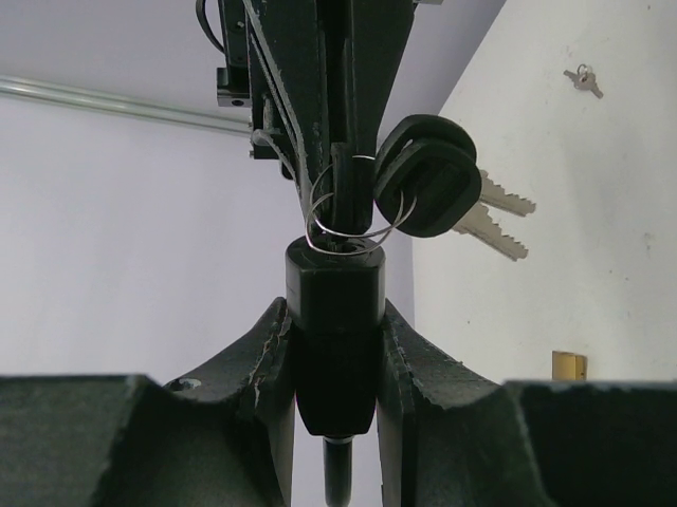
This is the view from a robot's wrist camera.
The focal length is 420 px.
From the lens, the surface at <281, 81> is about 5 inches away.
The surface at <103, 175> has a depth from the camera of 30 inches.
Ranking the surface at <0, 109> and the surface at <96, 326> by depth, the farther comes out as the surface at <0, 109>.
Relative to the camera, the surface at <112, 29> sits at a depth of 26 inches.
